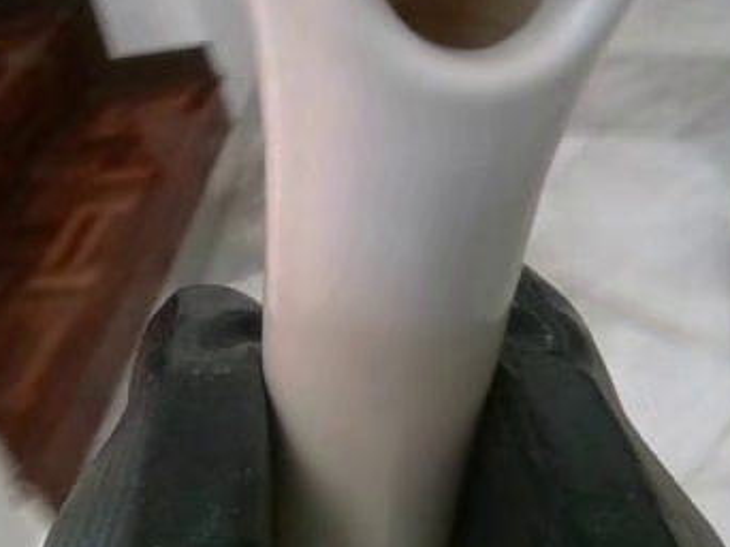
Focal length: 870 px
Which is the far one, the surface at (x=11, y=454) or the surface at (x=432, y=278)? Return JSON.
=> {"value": "surface at (x=11, y=454)"}
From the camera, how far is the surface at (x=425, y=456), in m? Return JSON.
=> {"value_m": 0.074}
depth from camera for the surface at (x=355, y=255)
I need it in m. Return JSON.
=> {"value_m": 0.062}
